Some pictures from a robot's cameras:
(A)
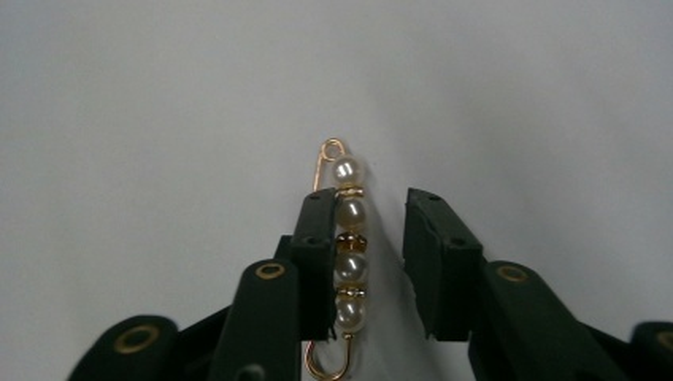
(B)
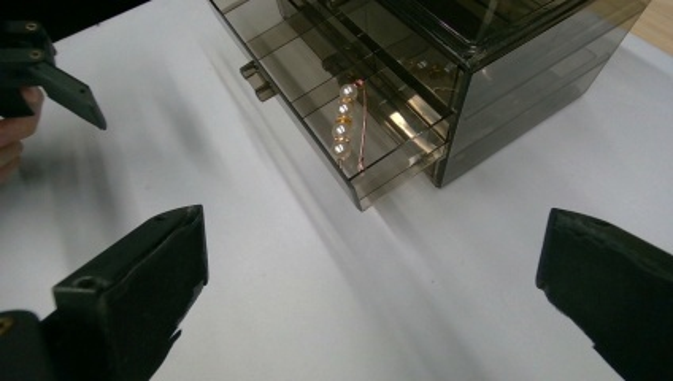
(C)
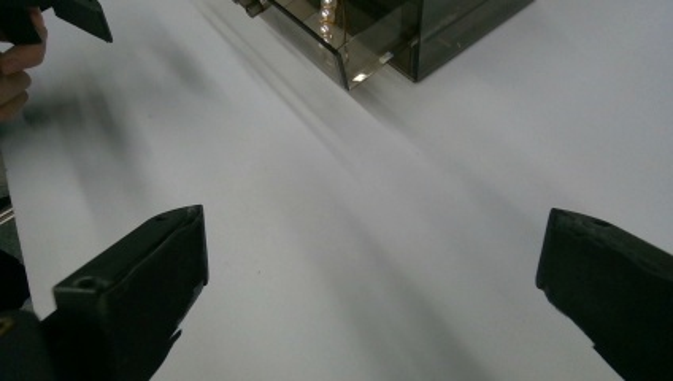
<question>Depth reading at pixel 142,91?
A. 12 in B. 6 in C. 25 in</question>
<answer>A</answer>
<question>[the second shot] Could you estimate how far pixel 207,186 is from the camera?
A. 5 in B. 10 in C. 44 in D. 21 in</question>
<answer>B</answer>
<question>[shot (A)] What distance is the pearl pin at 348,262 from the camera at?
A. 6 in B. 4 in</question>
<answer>B</answer>
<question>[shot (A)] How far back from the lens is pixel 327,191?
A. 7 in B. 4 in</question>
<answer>B</answer>
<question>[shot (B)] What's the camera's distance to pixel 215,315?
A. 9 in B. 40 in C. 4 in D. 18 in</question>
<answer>A</answer>
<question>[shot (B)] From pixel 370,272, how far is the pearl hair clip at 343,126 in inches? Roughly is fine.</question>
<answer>4 in</answer>
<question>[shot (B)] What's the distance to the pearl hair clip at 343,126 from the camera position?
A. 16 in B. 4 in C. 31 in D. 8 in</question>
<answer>D</answer>
